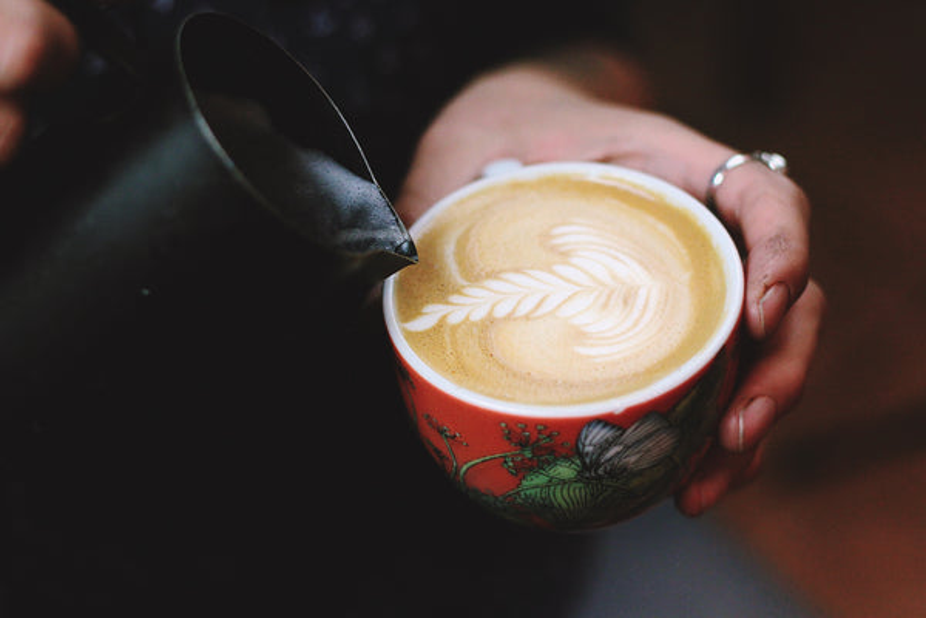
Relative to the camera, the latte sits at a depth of 11 inches.
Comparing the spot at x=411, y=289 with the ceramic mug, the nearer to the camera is the ceramic mug.
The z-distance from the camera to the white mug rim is 10 inches.
